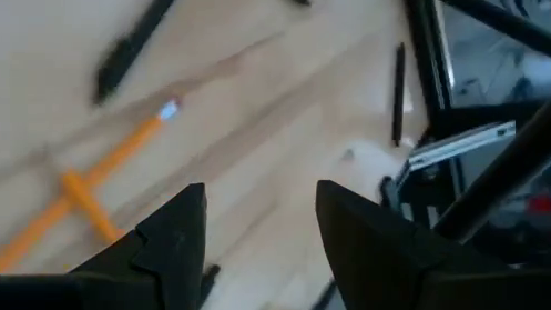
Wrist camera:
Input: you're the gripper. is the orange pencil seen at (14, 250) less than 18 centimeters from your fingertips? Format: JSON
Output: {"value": true}
